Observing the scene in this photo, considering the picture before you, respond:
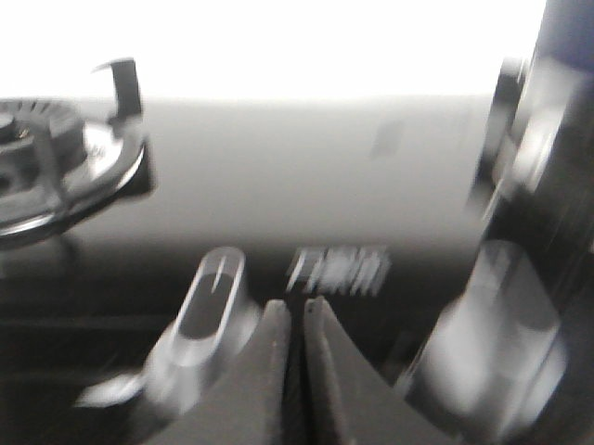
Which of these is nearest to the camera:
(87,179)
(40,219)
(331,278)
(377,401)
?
(377,401)

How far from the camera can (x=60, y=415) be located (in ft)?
0.520

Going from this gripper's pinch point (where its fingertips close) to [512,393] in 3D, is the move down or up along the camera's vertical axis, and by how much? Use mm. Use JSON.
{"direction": "down", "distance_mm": 25}

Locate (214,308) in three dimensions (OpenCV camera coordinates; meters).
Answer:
(-0.026, 0.033, 0.146)

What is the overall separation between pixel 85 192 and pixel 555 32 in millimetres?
299

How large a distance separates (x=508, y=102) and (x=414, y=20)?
0.669ft

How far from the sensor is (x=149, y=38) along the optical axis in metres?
0.523

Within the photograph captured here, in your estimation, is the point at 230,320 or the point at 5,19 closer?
the point at 230,320

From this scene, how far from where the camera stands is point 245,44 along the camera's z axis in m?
0.529

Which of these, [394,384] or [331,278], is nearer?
[394,384]

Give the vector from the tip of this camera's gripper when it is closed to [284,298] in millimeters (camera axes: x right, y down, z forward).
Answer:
(-6, 11, 98)

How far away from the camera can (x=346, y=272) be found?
232 mm

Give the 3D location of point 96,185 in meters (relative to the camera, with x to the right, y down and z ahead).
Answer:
(-0.127, -0.011, 0.291)

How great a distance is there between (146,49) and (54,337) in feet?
1.372

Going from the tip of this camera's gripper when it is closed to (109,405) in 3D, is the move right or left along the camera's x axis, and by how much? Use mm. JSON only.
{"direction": "left", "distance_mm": 66}

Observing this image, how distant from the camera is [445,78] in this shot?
553 mm

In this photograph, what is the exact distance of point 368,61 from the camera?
0.544 meters

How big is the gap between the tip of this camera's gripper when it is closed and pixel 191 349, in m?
0.036

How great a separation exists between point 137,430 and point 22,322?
7.9 centimetres

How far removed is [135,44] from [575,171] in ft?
1.502

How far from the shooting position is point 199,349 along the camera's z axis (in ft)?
0.437

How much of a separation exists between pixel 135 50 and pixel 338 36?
0.234m

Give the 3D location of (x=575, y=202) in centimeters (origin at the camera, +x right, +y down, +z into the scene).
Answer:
(16.9, -0.1, 28.0)

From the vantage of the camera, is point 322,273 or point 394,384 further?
point 322,273

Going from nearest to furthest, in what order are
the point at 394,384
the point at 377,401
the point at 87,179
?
the point at 377,401 < the point at 394,384 < the point at 87,179

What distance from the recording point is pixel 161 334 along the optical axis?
19.2 cm

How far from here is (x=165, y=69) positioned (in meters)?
0.537
